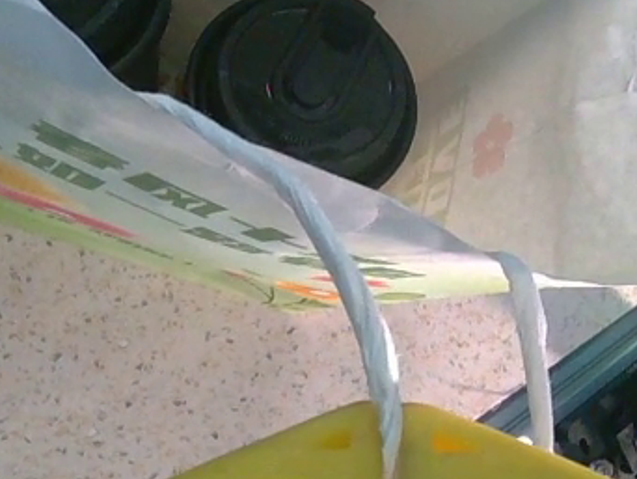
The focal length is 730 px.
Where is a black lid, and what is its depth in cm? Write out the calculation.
Pixel: (297, 69)
Opposite edges: (205, 31), (416, 113)
Size in the image = sqrt((416 - 205)**2 + (113 - 31)**2) = 226 px
Actual size ~ 8.4 cm
Distance from the camera = focal length * actual size / size in the image = 730 * 8.4 / 226 = 27.1 cm
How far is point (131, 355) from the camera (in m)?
0.34
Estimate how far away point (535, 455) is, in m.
0.07
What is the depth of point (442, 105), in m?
0.31
